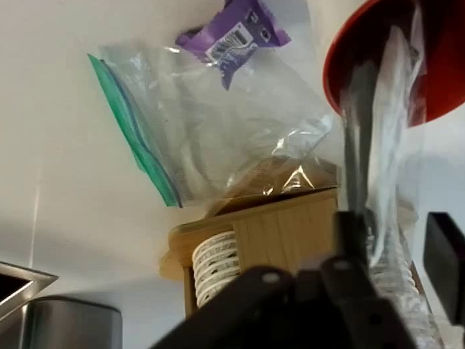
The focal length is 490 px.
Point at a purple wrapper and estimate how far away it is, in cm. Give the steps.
Position in the image: (240, 32)
Edges: (199, 58), (266, 6)
Size in pixels = √((266 − 199)² + (58 − 6)²) = 85 px
Physical size ≈ 5.1 cm
Distance = focal length × physical size / size in pixels = 490 × 5.1 / 85 = 29.4 cm
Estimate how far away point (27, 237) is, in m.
0.444
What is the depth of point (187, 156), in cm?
39.5
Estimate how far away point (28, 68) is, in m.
0.303
